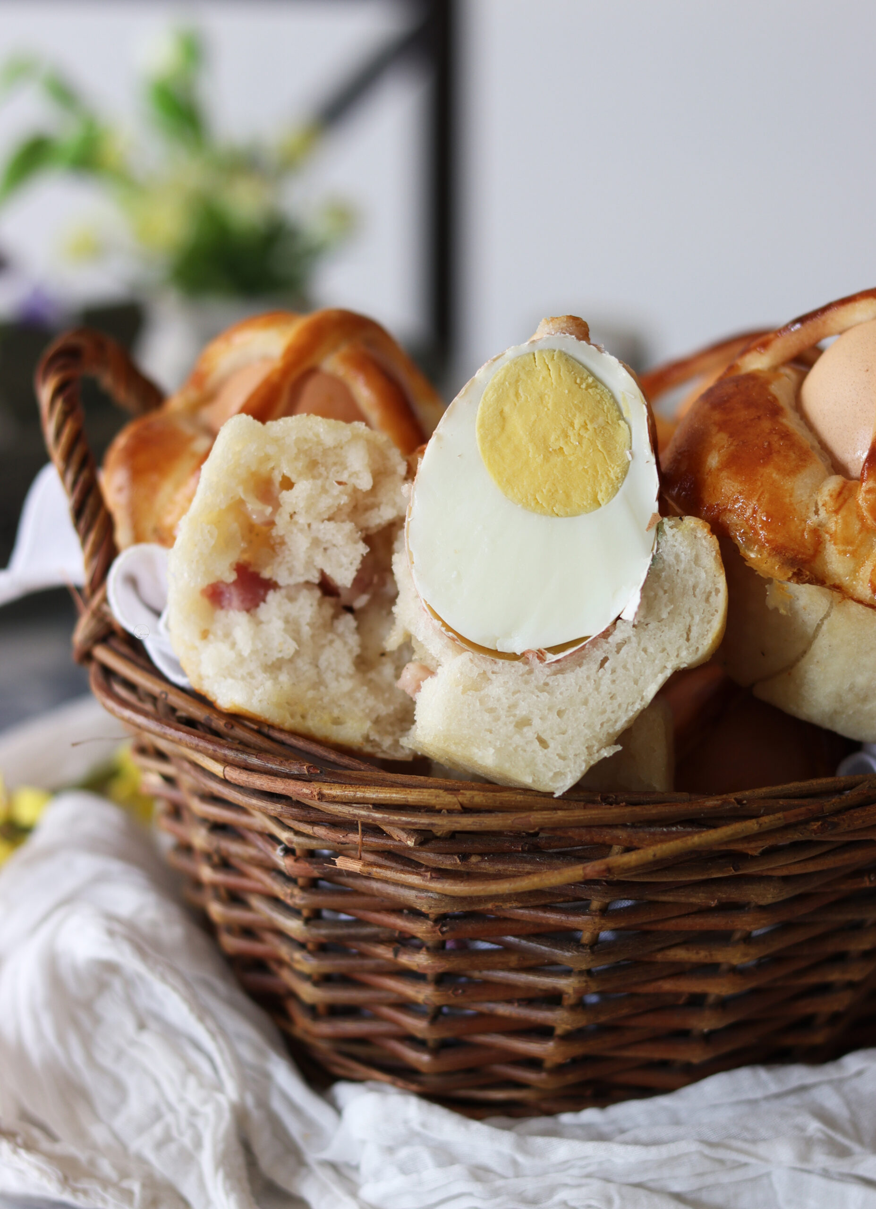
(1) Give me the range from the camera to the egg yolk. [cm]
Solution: 25.4
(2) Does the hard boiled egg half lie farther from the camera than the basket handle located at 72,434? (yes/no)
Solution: No.
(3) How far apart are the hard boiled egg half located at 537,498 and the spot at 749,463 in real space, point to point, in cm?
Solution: 3.7
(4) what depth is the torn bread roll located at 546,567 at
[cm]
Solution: 25.6
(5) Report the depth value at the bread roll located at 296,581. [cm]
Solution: 27.3
